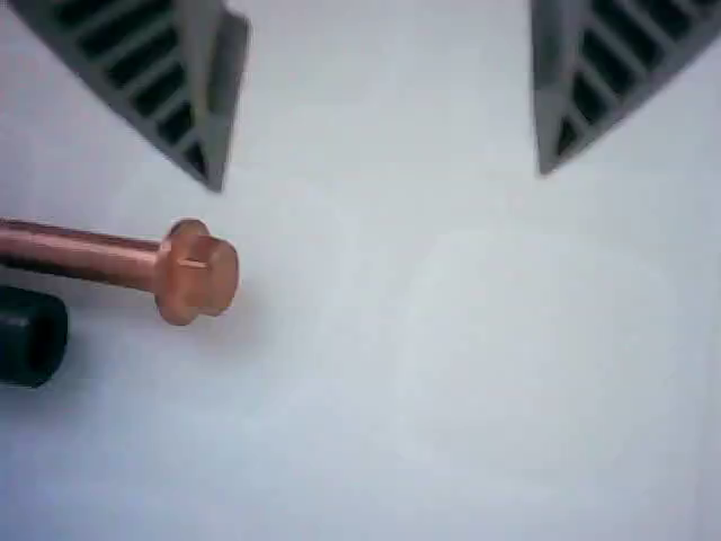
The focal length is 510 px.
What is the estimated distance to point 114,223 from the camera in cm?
22.3

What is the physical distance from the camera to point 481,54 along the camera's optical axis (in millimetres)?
206

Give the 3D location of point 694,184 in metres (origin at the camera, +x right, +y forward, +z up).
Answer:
(0.148, 0.226, 0.038)

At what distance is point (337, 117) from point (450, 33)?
5.5 cm

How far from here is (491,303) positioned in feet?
0.794

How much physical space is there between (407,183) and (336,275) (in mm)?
53

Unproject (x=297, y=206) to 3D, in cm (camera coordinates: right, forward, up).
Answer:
(-2.7, 22.4, 2.8)

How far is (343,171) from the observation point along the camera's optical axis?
0.719 ft

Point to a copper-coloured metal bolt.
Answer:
(118,260)

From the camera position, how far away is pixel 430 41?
0.203m

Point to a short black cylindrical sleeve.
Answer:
(28, 337)

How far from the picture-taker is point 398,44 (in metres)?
0.203

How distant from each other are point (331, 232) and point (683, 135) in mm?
157

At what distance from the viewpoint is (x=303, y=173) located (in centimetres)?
21.9

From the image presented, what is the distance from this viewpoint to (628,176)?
224mm

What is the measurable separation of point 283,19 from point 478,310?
0.497ft
